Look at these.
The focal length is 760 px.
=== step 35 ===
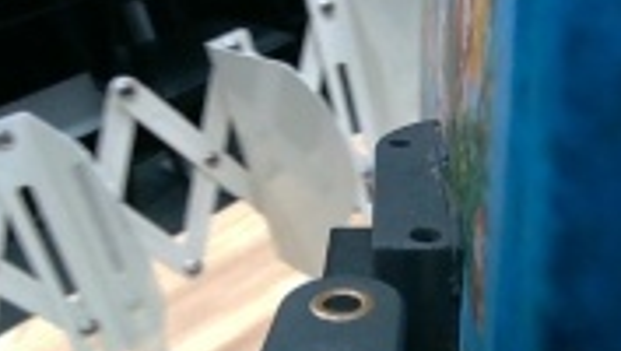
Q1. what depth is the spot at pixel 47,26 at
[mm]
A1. That's 2023 mm.

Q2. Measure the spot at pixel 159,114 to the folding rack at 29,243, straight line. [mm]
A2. That's roughly 85 mm.

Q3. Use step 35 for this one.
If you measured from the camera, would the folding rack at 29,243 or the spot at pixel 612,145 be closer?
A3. The spot at pixel 612,145 is in front.

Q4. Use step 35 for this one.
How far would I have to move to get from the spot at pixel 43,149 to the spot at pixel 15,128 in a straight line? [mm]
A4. About 14 mm, straight-line.

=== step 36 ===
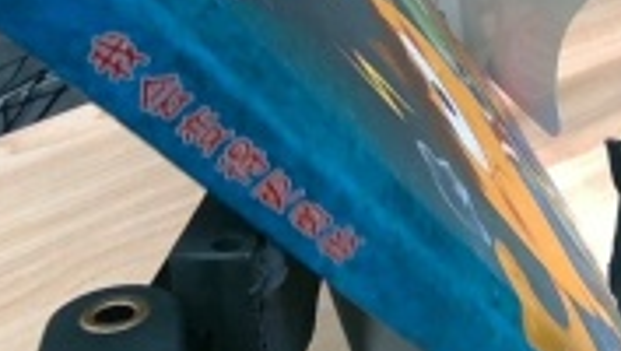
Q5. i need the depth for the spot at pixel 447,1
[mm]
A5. 314 mm.

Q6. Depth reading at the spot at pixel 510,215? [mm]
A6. 128 mm.

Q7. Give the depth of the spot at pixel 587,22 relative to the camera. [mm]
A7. Estimated at 380 mm.

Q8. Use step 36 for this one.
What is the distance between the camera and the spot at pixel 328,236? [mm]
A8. The camera is 66 mm from the spot at pixel 328,236.

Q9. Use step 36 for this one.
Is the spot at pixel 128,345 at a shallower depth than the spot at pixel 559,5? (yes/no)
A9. Yes

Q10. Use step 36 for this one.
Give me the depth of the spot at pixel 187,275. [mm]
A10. Looks like 78 mm.

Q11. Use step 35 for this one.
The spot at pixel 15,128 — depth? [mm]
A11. Roughly 351 mm.

